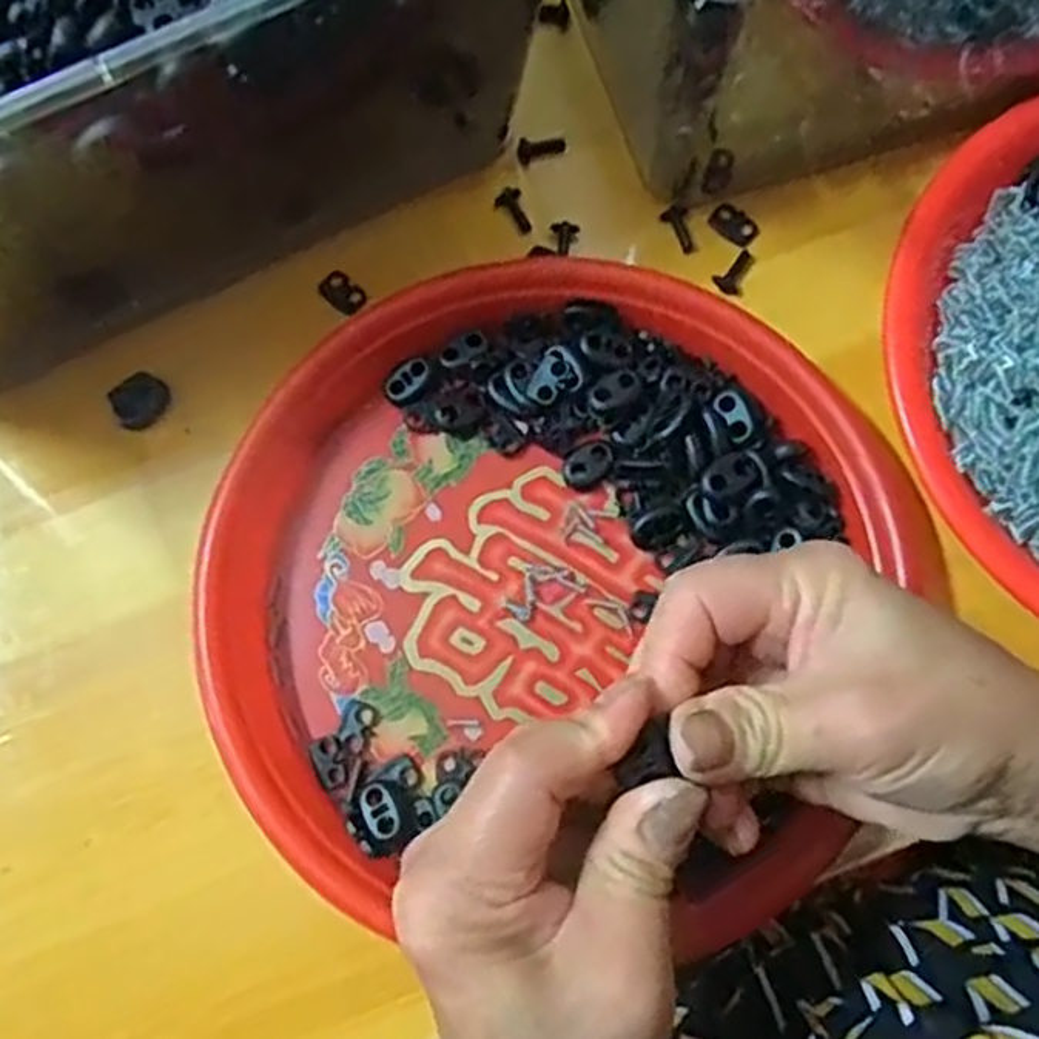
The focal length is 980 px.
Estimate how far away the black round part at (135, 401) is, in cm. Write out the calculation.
Edge pixels: (116, 419), (166, 383)
Actual span ~ 2.3 cm
Span in pixels = sqrt((166 - 116)**2 + (419 - 383)**2) = 62 px
Depth = focal length * actual span / span in pixels = 980 * 2.3 / 62 = 36.4 cm
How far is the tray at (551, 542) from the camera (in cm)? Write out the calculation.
Edge pixels: (195, 593), (950, 593)
Actual span ~ 26.7 cm
Span in pixels = 950 - 195 = 755 px
Depth = focal length * actual span / span in pixels = 980 * 26.7 / 755 = 34.7 cm
